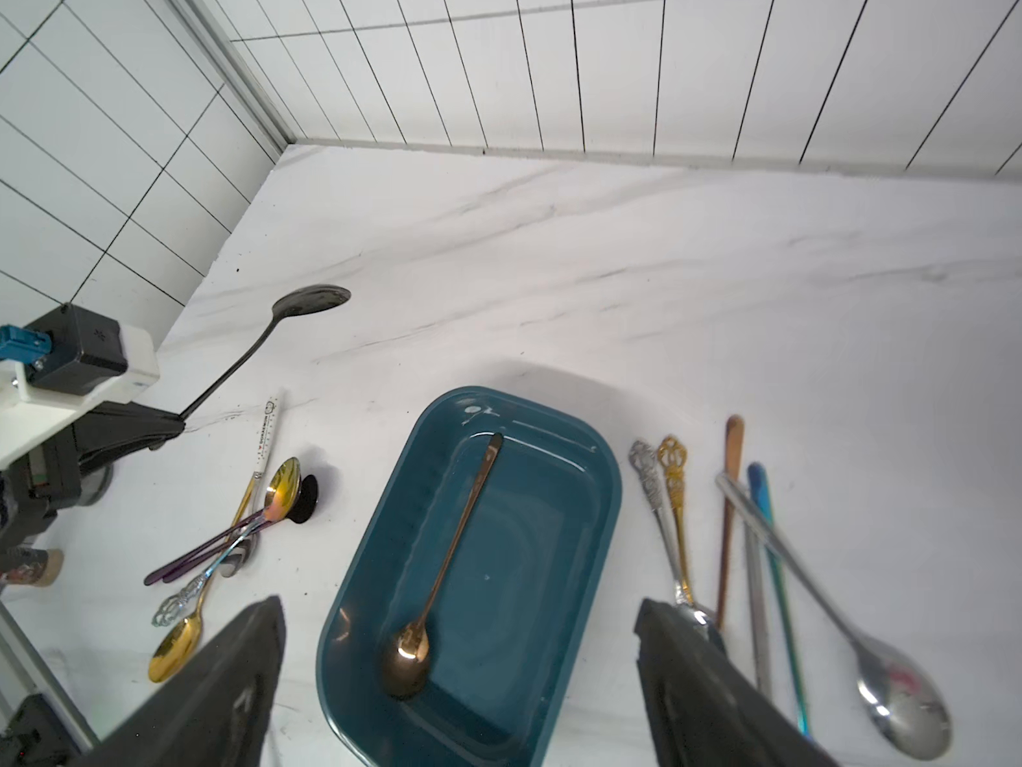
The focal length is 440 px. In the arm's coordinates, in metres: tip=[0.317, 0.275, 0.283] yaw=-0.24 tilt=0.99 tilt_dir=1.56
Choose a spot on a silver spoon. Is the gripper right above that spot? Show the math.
Silver spoon: at (901, 695)
Spot straight below the gripper: (575, 628)
Error right in the image ≈ 0.181 m
Error up in the image ≈ -0.030 m
Image right, in the arm's axes = (cos(yaw), sin(yaw)) = (cos(-0.24), sin(-0.24)) = (0.971, -0.238)
Image up, in the arm's axes = (-sin(yaw), cos(yaw)) = (0.238, 0.971)
Move = error right * image right + error up * image up = 0.181 * (0.971, -0.238) + (-0.030) * (0.238, 0.971) = (0.169, -0.072) m
Goal = tip + move = (0.317, 0.275) + (0.169, -0.072) = (0.486, 0.203) m
Length of the move = sqrt(0.169^2 + (-0.072)^2) = 0.184 m
Lined up (within 0.02 m)? 0.184 >= 0.02, so no
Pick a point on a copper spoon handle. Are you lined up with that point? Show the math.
Copper spoon handle: at (495, 444)
Spot straight below the gripper: (575, 628)
Error right in the image ≈ -0.057 m
Error up in the image ≈ 0.135 m
Image right, in the arm's axes = (cos(yaw), sin(yaw)) = (cos(-0.24), sin(-0.24)) = (0.971, -0.238)
Image up, in the arm's axes = (-sin(yaw), cos(yaw)) = (0.238, 0.971)
Move = error right * image right + error up * image up = -0.057 * (0.971, -0.238) + 0.135 * (0.238, 0.971) = (-0.023, 0.145) m
Goal = tip + move = (0.317, 0.275) + (-0.023, 0.145) = (0.294, 0.420) m
Length of the move = sqrt((-0.023)^2 + 0.145^2) = 0.147 m
Lined up (within 0.02 m)? 0.147 >= 0.02, so no
